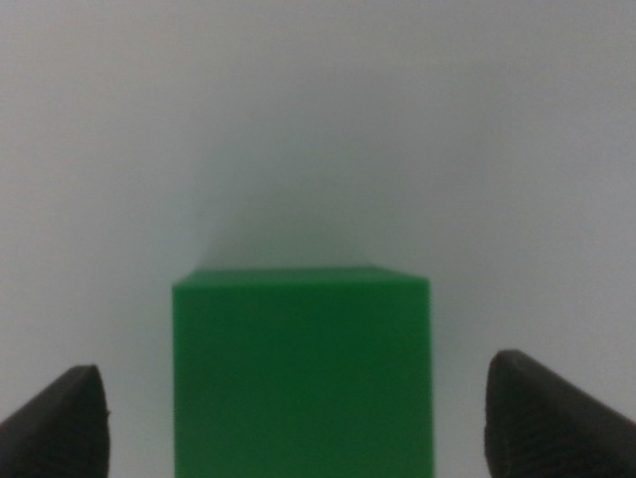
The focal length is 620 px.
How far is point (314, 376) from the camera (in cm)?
13.4
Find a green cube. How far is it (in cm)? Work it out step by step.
Pixel: (304, 385)
Edges: (175, 384), (430, 381)
Span in pixels = √((430 - 175)² + (384 - 381)²) = 255 px
Actual span ≈ 5.7 cm
Distance = focal length × actual span / span in pixels = 620 × 5.7 / 255 = 13.9 cm
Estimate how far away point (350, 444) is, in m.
0.14
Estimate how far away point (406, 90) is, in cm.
16.0
